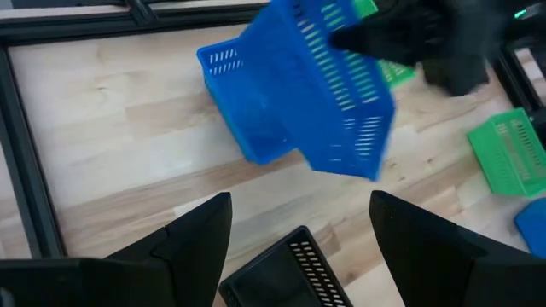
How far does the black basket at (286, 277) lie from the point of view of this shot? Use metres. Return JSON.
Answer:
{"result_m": 0.343}
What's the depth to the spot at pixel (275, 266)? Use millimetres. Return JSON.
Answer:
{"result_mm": 341}
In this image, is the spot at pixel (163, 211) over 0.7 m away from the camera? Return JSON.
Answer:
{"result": false}
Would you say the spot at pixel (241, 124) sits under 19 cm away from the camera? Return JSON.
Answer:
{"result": false}
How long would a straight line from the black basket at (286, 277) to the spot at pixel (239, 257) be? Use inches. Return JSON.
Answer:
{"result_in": 2.6}
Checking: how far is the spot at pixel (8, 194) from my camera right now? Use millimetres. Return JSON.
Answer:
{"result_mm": 265}
